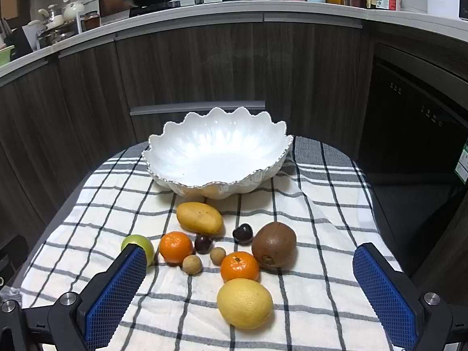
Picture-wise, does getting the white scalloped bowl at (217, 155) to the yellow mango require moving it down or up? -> Down.
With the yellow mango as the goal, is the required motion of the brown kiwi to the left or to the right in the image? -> Left.
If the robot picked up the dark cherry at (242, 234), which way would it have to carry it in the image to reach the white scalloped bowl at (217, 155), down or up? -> Up.
